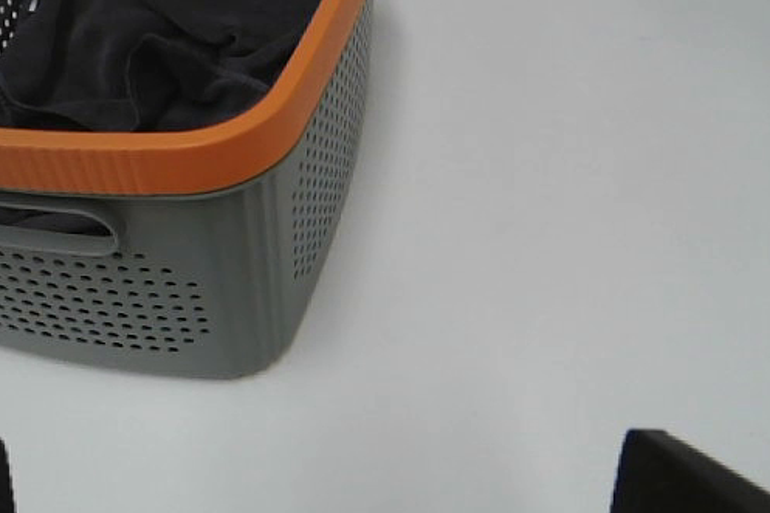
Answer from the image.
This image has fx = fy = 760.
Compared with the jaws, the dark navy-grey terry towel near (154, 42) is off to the left.
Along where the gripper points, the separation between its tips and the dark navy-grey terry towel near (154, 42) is 0.385 metres.
